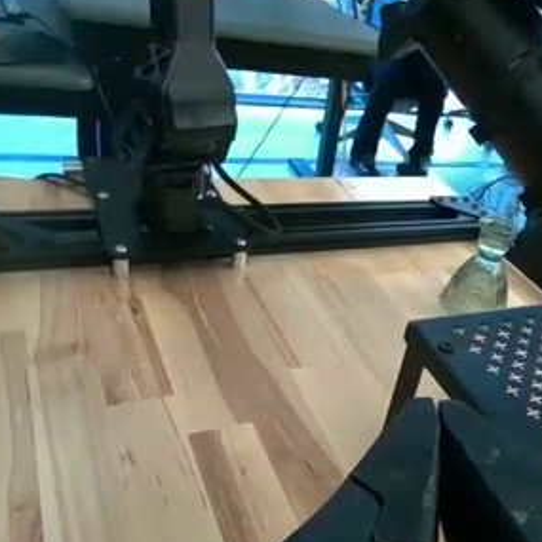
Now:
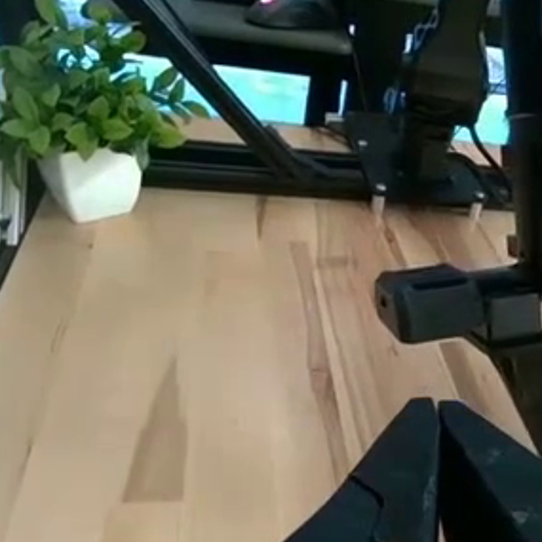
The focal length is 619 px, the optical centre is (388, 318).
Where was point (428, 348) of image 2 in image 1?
[178, 447]
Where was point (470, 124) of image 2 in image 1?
[218, 161]
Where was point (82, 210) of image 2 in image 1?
out of view
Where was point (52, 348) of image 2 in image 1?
out of view
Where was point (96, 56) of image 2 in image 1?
out of view
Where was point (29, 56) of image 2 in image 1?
out of view
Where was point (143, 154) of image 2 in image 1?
out of view
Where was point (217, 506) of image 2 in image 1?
out of view
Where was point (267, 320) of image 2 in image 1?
out of view
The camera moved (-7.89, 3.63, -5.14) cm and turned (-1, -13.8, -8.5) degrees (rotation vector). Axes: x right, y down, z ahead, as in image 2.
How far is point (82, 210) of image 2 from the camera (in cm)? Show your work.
Match in image 1: out of view, so can't triangulate
Depth ≈ 50.2 cm
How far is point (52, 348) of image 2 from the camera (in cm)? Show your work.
Match in image 1: out of view, so can't triangulate
Depth ≈ 39.5 cm
